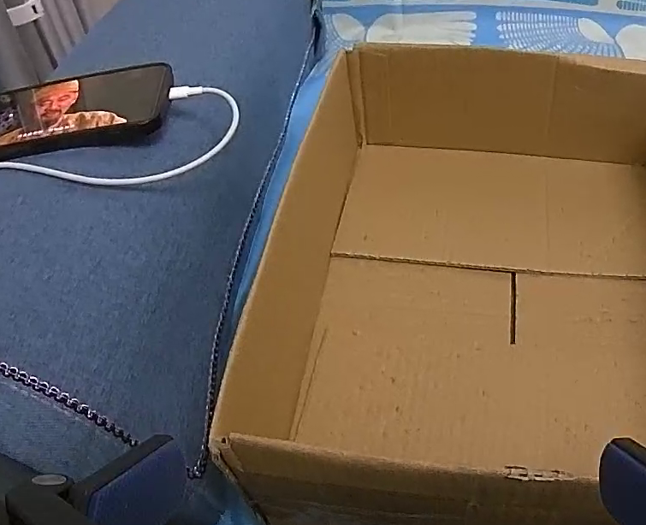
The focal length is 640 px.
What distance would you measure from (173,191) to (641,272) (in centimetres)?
32.8

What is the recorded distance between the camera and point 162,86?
0.411 meters

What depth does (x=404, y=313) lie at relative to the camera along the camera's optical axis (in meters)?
0.430

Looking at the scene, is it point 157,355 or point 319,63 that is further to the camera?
point 319,63

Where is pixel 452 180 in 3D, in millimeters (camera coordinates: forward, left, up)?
(510, -104, 67)

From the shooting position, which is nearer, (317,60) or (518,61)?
(518,61)

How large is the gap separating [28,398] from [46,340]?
3.3cm

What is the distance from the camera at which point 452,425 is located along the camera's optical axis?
0.369 m

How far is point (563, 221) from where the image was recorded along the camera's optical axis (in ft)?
1.524

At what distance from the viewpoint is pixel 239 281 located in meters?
0.483

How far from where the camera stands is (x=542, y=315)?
41.2 centimetres

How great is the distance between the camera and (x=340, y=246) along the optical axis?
47.5cm

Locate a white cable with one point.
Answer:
(234, 124)

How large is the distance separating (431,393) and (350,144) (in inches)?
8.87

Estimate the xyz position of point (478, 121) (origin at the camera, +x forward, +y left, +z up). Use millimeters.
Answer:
(508, -127, 118)

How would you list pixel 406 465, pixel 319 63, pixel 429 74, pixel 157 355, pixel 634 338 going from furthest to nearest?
pixel 319 63, pixel 429 74, pixel 634 338, pixel 157 355, pixel 406 465

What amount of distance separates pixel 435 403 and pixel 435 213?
166 mm

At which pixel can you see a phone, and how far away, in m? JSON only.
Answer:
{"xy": [64, 114], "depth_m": 0.404}

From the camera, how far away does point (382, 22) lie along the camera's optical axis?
2.424ft
